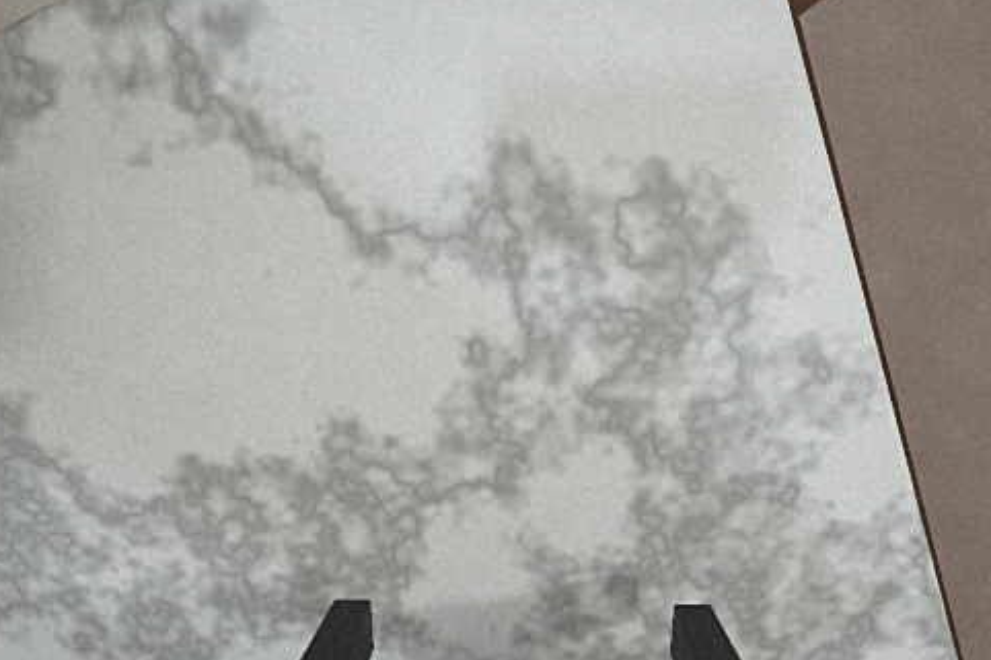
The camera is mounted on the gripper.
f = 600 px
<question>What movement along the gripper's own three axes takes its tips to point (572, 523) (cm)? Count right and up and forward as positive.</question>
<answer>(1.3, 1.8, 1.8)</answer>
